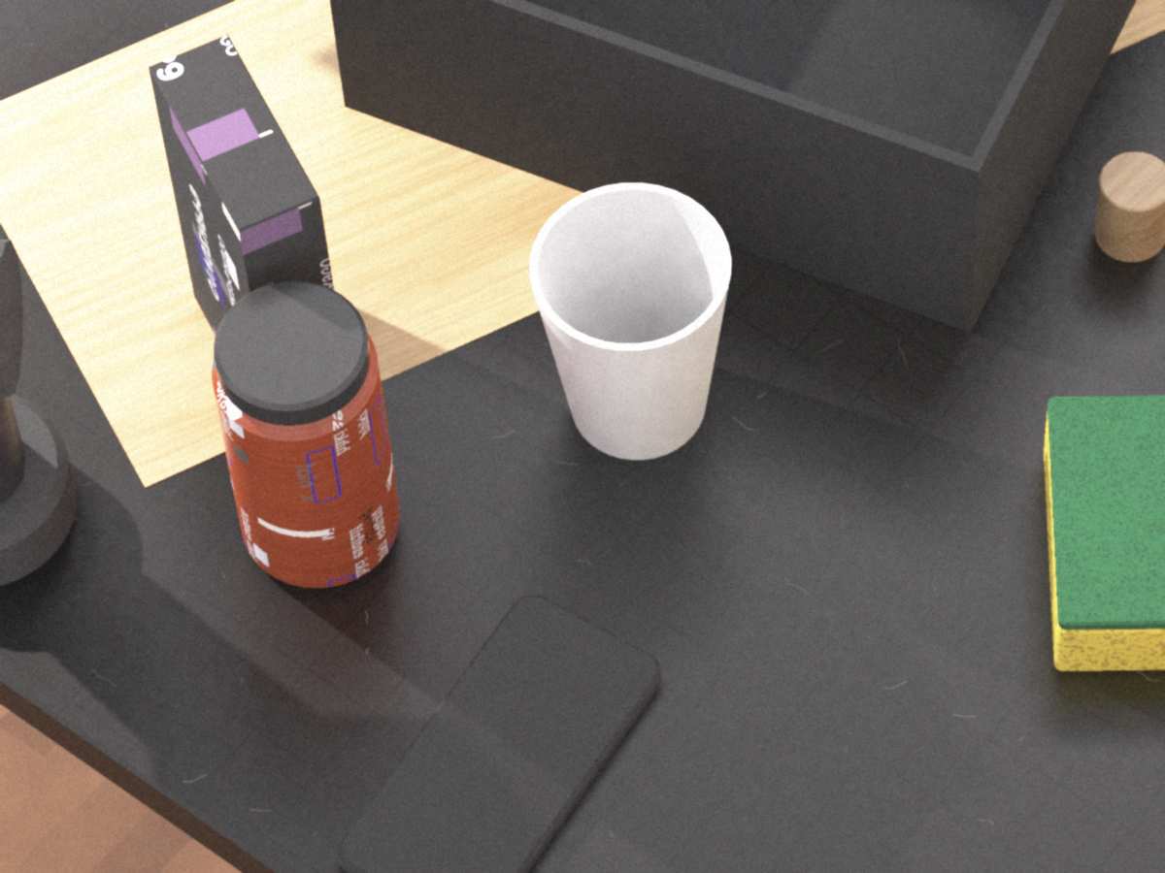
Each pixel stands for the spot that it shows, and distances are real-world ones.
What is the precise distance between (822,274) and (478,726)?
0.264 meters

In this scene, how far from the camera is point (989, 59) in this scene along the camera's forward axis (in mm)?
2114

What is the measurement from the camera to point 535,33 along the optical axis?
2002mm

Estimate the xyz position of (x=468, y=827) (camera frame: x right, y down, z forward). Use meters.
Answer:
(-0.046, 0.157, 1.919)

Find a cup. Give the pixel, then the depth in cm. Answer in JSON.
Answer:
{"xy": [633, 295], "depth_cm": 201.5}

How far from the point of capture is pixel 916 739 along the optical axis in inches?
76.42

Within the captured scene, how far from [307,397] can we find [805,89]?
1.130ft

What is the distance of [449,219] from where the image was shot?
6.839ft

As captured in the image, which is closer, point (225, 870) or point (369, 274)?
point (369, 274)

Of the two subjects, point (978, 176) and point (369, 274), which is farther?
point (369, 274)

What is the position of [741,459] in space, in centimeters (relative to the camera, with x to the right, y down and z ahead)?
(6.7, 1.0, 201.5)

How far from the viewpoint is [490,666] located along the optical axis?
1.957 m

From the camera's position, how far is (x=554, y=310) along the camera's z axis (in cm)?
198.0

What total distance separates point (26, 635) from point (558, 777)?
0.769 ft

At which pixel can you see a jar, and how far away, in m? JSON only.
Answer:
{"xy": [306, 434], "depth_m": 1.884}

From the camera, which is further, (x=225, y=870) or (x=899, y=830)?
(x=225, y=870)

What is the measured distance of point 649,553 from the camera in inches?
78.44

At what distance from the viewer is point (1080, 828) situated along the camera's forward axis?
6.288 ft

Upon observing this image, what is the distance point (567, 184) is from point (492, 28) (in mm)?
103
